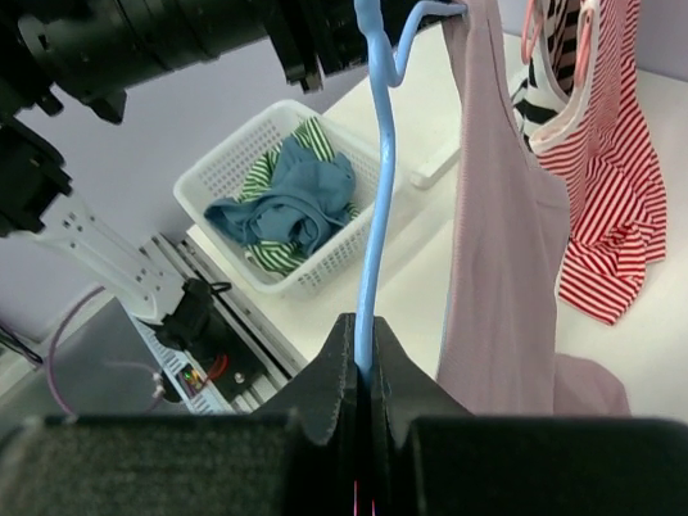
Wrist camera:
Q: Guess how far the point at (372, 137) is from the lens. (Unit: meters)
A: 0.918 meters
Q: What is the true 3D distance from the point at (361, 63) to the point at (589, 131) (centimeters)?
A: 36.5 centimeters
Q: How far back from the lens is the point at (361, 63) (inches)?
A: 10.0 inches
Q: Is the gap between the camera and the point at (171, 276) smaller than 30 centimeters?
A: No
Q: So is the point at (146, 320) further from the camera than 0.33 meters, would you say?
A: Yes
